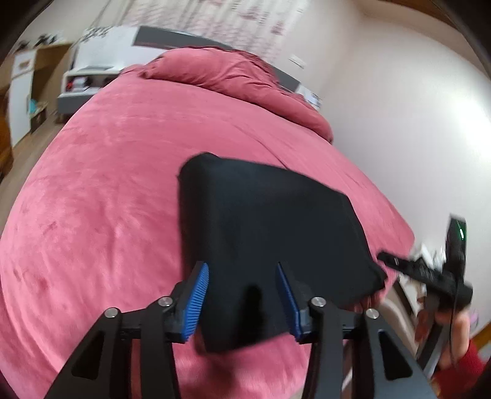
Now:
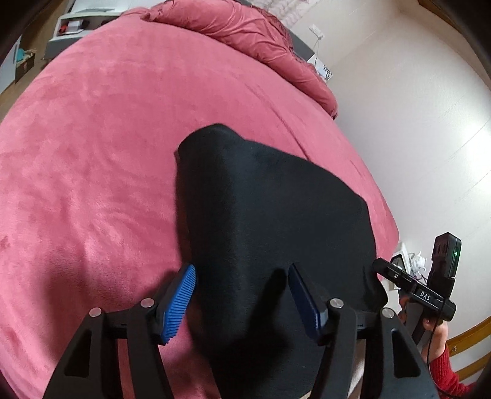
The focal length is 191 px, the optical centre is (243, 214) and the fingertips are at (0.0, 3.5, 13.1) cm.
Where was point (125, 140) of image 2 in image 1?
[142, 168]
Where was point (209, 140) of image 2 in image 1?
[197, 160]
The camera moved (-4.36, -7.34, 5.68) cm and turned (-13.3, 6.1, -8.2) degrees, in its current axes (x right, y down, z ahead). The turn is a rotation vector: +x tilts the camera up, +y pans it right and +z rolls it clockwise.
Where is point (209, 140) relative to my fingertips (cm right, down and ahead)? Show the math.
In image 1: (197, 160)
Lens distortion: small
With the camera's turn undone = (197, 160) rotated by (13.3, -6.1, 8.2) degrees = (181, 96)
Disparity in y = 96 - 140 = -44 px
Pixels from centre = 96 - 214 = -118 px
Depth = (focal length * move down - pixels from centre * move ahead) / disparity = (191 * (-7.34) - (-118) * 5.68) / (-44) = (-1401.94 - (-670.24)) / (-44) = -731.7 / (-44) = 16.6 cm
Right of the camera: about -3.2 cm
Down from the camera: about -6.9 cm
From the fingertips = (right, down, depth) - fingertips = (-3.2, -6.9, 16.6) - (0.0, 3.5, 13.1) = (-3.2, -10.4, 3.5) cm
Is that point where the fingertips would close? no
